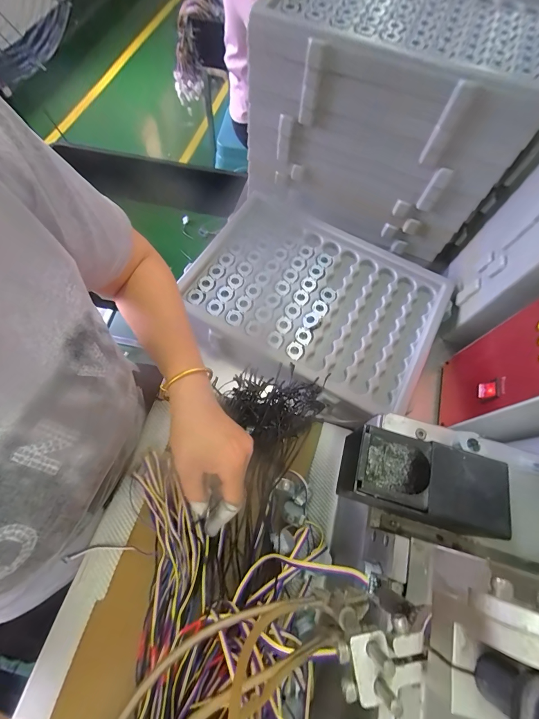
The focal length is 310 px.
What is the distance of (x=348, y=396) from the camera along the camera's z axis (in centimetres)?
43.2

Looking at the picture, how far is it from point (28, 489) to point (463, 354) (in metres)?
0.528

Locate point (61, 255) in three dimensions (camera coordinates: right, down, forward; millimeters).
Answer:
(-142, -71, 210)

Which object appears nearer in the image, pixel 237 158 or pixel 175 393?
pixel 175 393

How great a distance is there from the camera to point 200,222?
957 millimetres

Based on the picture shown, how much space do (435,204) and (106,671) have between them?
2.502 feet

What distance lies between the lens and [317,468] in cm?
39.5

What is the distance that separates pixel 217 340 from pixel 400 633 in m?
0.392

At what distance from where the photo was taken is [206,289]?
500mm

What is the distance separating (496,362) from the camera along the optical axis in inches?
15.00

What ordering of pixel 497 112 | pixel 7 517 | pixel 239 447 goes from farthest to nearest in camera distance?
pixel 497 112
pixel 239 447
pixel 7 517

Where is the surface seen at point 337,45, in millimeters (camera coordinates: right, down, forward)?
(87, -400, 391)

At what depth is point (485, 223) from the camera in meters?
0.541

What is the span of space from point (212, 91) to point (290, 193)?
156.8cm

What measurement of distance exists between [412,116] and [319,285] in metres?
0.257

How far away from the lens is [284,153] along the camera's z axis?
53.4cm

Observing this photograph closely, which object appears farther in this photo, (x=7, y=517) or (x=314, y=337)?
(x=314, y=337)

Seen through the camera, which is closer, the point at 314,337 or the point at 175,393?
the point at 175,393

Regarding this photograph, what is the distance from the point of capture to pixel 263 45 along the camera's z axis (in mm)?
416

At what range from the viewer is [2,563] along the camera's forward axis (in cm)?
18.3

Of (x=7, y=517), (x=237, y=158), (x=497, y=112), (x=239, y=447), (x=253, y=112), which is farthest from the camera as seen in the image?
(x=237, y=158)

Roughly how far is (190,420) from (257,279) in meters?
0.308

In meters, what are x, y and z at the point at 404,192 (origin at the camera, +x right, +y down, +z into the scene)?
(0.226, -0.281, 0.514)
